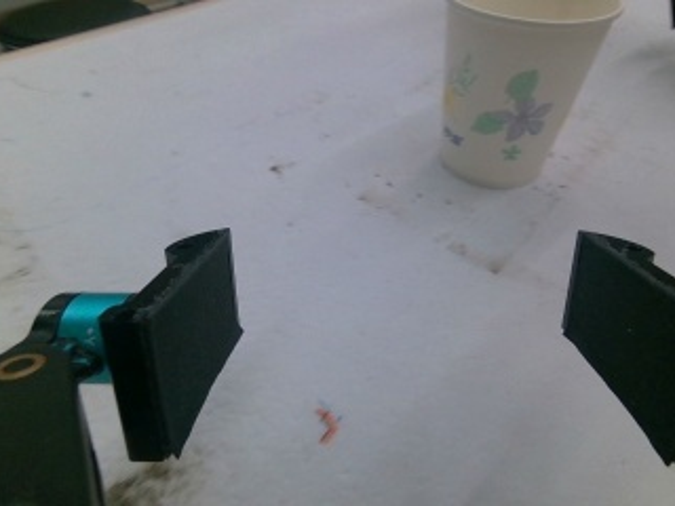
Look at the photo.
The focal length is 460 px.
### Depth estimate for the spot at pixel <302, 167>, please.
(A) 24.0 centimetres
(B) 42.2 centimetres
A

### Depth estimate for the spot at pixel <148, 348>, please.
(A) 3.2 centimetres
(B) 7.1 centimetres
B

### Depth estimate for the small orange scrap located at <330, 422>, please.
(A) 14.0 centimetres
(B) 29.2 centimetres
A

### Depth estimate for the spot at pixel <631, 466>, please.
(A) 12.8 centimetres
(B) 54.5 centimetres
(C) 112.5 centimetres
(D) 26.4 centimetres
A

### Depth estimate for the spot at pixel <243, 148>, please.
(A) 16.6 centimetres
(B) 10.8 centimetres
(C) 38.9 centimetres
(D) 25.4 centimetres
D

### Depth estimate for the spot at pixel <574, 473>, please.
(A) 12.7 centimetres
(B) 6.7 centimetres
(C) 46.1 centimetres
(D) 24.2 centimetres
A

